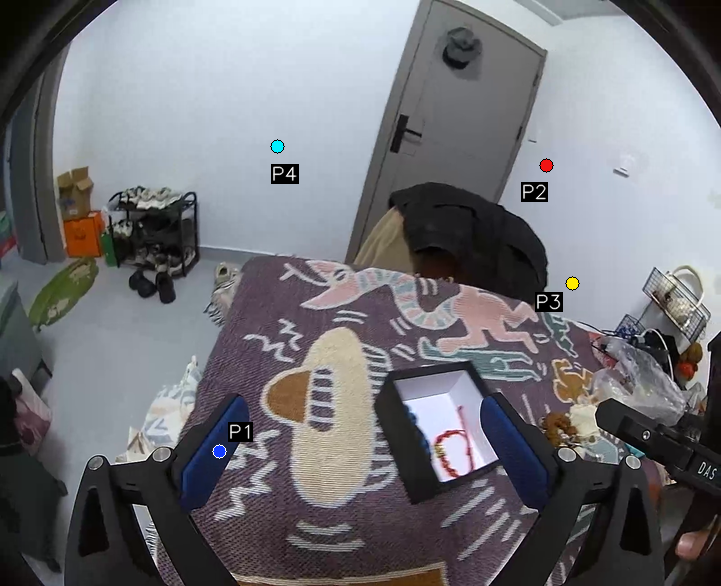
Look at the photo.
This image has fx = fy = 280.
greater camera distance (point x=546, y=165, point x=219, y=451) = point x=546, y=165
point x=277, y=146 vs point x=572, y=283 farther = point x=277, y=146
